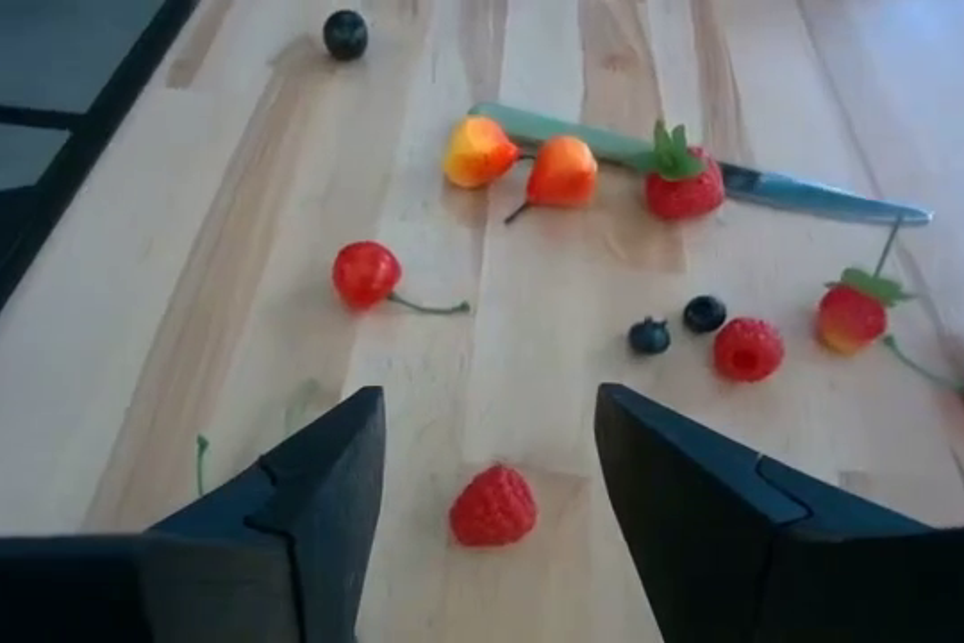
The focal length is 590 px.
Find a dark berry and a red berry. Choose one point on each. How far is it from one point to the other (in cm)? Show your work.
Dark berry: pixel (704, 315), depth ≈ 22.8 cm
Red berry: pixel (493, 515), depth ≈ 17.7 cm
Offset across the image ≈ 10.6 cm
Depth offset = 22.8 - 17.7 = 5.1 cm
Distance = √(offset across the image² + depth offset²) = √(10.6² + 5.1²) = 11.8 cm
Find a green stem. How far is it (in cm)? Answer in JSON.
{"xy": [461, 306], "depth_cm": 23.5}
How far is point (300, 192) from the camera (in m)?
0.27
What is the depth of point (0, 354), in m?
0.22
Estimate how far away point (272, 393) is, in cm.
21.2
